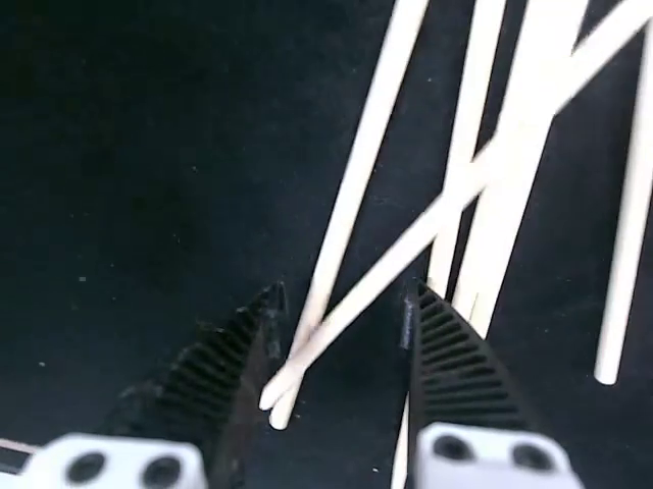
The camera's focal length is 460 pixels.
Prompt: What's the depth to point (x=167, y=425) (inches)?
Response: 3.3 in

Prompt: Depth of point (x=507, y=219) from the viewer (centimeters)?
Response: 11.8 cm

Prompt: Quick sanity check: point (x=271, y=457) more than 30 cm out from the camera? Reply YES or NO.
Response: NO

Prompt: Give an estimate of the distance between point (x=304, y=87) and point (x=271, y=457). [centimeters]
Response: 13.6 cm

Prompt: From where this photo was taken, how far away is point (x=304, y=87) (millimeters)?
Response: 106 mm

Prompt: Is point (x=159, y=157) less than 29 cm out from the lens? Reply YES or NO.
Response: YES

